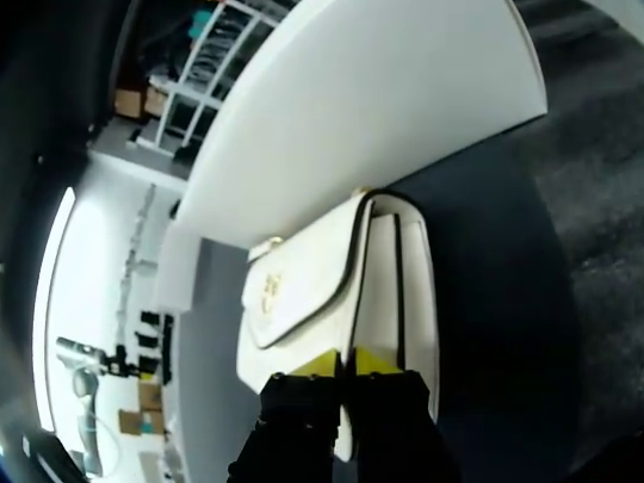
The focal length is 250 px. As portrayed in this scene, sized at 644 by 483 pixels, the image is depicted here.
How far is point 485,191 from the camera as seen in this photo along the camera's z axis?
144mm

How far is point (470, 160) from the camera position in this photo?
159 millimetres

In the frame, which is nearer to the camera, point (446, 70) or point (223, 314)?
point (446, 70)

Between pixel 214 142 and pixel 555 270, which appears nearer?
pixel 555 270

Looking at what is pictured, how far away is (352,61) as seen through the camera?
0.124 metres

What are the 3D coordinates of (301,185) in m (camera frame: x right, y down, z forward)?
(-0.021, -0.054, 0.242)

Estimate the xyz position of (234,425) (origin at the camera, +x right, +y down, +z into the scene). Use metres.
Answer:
(-0.164, 0.319, 0.342)

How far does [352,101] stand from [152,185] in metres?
2.916

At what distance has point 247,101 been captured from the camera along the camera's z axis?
153mm

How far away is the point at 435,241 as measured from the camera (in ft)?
0.543

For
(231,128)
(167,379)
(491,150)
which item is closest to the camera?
(491,150)

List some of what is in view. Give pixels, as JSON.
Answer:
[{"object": "clasp", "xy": [270, 291]}]

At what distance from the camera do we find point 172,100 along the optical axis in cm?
233.1

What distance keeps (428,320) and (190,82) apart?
10.047 feet

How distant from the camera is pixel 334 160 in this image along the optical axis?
21.0cm

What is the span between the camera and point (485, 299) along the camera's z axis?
12.7 cm

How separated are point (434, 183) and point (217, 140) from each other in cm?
17.8

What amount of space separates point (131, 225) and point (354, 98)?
3.605 meters
